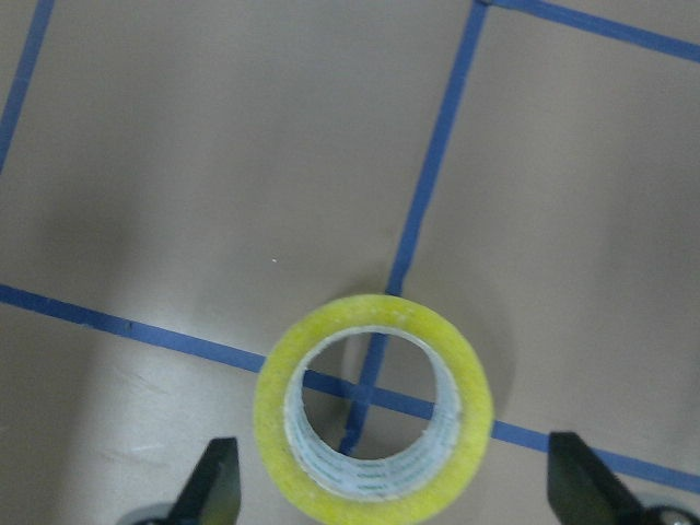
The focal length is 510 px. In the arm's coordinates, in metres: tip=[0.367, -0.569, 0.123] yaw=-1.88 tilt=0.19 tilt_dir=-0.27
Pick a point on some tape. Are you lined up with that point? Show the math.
Tape: at (405, 487)
Spot straight below the gripper: (377, 389)
Gap right in the picture ≈ 0.012 m
Gap up in the picture ≈ -0.040 m
Picture right, in the arm's axes = (cos(yaw), sin(yaw)) = (cos(-1.88), sin(-1.88)) = (-0.304, -0.953)
Picture up, in the arm's axes = (-sin(yaw), cos(yaw)) = (0.953, -0.304)
Move = gap right * picture right + gap up * picture up = 0.012 * (-0.304, -0.953) + (-0.040) * (0.953, -0.304) = (-0.042, 0.001) m
Goal = tip + move = (0.367, -0.569) + (-0.042, 0.001) = (0.325, -0.568) m
Distance to move = sqrt((-0.042)^2 + 0.001^2) = 0.042 m
Lined up (within 0.02 m)? 0.042 >= 0.02, so no
